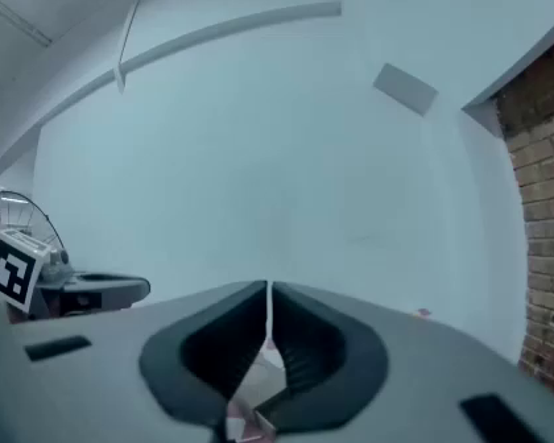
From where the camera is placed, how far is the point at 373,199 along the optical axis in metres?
0.626

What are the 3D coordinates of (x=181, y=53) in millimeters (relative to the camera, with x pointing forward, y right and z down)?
(710, -484, -806)

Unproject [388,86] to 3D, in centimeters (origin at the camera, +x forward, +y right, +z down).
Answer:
(55.6, 40.9, -47.4)

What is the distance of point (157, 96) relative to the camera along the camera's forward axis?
72.2 centimetres

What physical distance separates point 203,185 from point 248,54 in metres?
0.600

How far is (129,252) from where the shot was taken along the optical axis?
740 millimetres

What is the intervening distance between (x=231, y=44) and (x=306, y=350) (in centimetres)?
106.7

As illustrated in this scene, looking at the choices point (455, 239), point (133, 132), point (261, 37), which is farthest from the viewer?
point (133, 132)

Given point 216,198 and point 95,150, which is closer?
point 216,198

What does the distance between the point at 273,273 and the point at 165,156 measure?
616 millimetres

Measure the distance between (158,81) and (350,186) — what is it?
98.6cm

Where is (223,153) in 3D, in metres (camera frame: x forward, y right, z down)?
(0.685, -0.198, -0.244)

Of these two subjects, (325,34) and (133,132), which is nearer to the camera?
(325,34)

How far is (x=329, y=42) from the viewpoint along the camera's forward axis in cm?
62.4

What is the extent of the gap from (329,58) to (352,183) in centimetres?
53.4

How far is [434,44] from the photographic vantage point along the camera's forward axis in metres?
0.376

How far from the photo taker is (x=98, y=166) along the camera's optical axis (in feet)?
2.514

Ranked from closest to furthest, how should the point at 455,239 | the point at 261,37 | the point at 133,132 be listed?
the point at 455,239 < the point at 261,37 < the point at 133,132

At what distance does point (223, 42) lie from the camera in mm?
683

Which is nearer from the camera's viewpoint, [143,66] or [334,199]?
[334,199]

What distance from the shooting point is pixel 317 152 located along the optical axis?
25.42 inches

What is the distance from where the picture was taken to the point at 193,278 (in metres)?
0.705

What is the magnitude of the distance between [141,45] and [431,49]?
52.27 inches
